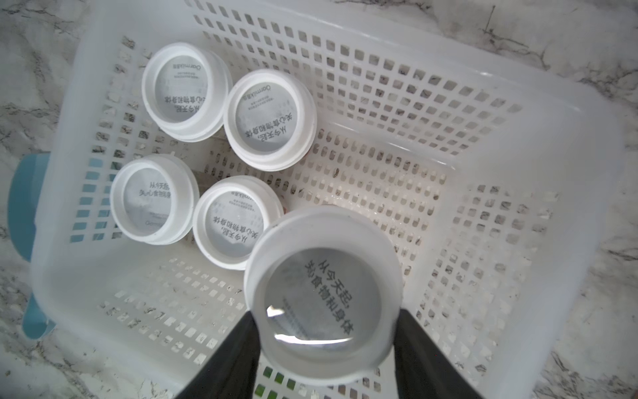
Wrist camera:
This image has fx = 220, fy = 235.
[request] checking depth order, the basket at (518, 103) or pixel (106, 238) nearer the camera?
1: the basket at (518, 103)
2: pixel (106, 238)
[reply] 1
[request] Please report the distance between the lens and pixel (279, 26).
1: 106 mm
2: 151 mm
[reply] 2
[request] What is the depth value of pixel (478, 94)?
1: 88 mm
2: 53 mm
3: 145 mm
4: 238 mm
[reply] 3
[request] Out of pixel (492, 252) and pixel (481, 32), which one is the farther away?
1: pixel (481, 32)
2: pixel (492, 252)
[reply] 1
